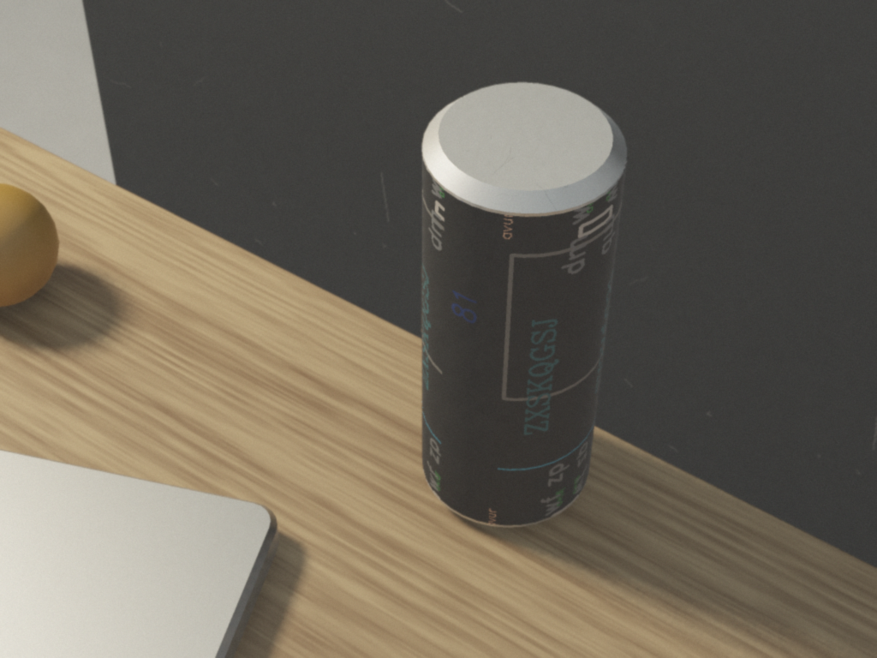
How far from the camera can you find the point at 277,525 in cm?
45.7

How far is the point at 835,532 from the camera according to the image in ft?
3.181

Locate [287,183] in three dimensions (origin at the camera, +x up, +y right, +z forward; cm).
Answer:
(10.4, -10.8, 109.2)

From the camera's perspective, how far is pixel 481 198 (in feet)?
1.238

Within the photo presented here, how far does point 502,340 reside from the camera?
0.408 meters

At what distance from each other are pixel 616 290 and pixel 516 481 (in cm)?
51.9

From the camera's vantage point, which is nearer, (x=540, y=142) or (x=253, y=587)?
(x=540, y=142)

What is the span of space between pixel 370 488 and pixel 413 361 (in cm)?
5.7

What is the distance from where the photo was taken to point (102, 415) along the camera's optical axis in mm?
501

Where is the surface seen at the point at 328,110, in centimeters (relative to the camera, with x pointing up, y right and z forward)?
(14.6, -7.4, 101.6)

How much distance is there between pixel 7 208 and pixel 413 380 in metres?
0.148

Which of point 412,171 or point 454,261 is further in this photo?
point 412,171

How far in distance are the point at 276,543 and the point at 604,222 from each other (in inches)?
5.76

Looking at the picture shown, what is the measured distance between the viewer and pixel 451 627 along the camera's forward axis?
17.47 inches

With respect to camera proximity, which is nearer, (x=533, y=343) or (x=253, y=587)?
(x=533, y=343)

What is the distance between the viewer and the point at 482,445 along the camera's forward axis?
440 millimetres

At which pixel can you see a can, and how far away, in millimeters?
[516, 296], 396 millimeters

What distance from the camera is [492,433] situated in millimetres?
435
